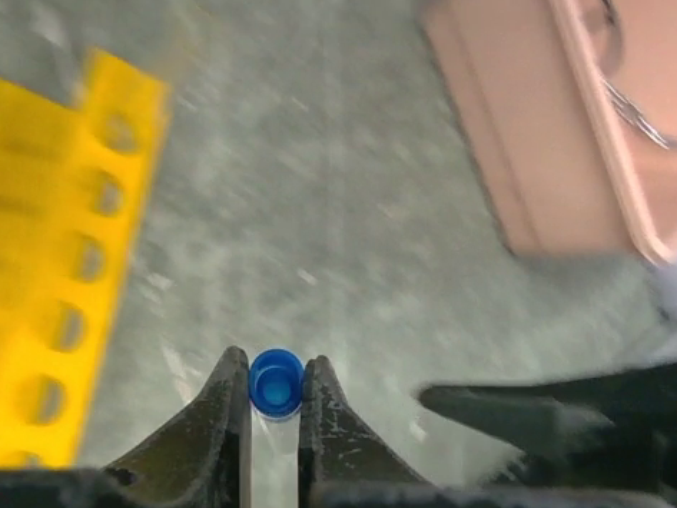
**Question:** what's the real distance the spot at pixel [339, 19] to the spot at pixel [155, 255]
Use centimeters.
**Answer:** 25.6 cm

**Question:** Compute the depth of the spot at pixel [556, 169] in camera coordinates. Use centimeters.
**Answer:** 51.2 cm

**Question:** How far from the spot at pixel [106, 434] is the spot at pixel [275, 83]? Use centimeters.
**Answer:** 27.1 cm

